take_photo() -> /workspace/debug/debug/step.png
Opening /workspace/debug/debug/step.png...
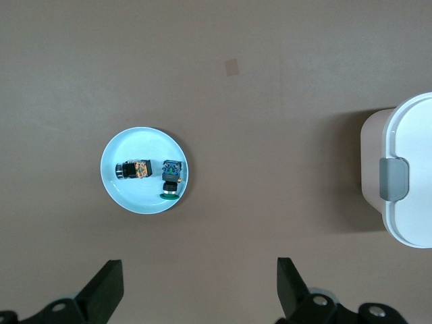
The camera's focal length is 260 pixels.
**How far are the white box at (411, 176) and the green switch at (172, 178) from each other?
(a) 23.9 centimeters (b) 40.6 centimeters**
b

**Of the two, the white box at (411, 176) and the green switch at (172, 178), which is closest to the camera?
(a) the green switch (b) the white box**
b

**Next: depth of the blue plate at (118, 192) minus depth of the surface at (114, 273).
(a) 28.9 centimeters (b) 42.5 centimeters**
b

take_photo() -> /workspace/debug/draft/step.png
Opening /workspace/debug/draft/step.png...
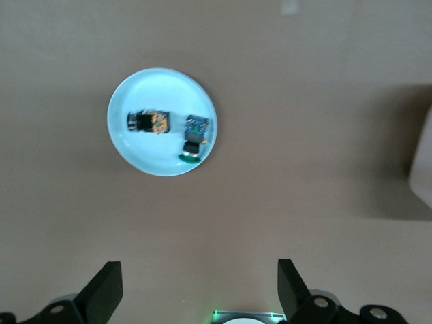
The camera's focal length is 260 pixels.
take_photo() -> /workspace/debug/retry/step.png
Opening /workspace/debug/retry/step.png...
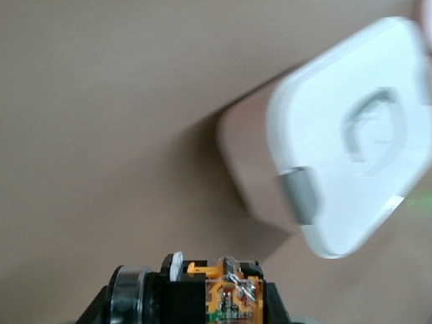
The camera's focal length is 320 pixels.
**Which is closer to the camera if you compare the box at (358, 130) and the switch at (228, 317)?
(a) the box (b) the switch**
b

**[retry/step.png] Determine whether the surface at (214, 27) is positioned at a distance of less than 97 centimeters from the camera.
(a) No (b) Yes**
b

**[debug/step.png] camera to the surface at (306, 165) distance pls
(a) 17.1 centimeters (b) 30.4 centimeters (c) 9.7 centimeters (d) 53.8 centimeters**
d

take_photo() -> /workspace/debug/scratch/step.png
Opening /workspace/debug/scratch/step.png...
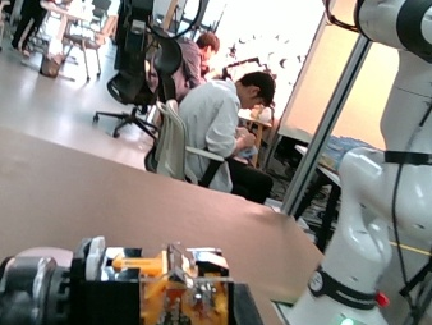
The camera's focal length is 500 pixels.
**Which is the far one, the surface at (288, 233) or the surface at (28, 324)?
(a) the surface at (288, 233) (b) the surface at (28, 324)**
a

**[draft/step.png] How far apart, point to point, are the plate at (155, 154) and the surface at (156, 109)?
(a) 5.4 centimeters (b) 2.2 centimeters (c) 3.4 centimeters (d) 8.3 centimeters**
d

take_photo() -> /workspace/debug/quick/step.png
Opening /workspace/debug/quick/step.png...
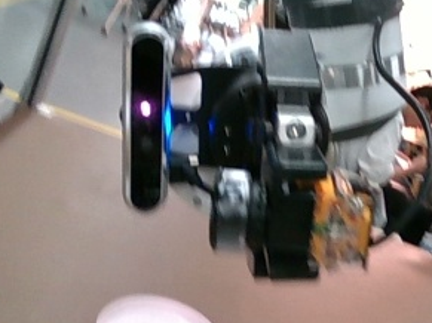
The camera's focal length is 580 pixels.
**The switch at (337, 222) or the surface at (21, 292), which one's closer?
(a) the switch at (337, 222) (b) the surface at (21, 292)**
a

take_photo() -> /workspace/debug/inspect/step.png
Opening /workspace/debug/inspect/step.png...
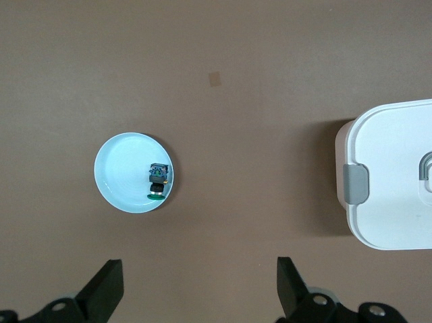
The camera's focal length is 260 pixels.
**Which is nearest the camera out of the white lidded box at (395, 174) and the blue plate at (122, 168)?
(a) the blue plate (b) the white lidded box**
b

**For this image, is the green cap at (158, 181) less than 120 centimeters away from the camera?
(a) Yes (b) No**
a

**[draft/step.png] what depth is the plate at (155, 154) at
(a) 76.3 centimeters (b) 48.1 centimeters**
b

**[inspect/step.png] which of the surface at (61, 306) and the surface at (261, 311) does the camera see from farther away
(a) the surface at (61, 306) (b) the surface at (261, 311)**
b

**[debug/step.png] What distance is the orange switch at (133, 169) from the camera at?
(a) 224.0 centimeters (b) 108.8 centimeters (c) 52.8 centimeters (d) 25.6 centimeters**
c

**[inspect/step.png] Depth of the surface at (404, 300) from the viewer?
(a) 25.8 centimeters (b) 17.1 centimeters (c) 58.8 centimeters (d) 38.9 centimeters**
c

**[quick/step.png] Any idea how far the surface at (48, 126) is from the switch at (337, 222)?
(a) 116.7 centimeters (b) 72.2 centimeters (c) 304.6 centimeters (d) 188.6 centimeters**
a

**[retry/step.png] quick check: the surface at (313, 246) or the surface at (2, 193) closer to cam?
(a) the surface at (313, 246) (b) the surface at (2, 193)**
b

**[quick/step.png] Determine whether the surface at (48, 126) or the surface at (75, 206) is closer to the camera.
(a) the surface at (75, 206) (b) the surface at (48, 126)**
a

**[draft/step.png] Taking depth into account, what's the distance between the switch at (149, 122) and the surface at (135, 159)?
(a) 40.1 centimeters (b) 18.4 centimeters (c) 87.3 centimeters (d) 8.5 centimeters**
d

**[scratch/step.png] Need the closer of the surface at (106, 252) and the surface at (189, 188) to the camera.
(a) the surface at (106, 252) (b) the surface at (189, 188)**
a

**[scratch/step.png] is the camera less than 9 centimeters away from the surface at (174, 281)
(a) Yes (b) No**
b

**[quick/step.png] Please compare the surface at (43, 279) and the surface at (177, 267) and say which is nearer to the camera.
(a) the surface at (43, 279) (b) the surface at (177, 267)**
a

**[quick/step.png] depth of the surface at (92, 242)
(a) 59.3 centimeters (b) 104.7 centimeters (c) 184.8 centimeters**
b

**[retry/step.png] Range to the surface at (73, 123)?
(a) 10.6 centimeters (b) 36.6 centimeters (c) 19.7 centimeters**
b

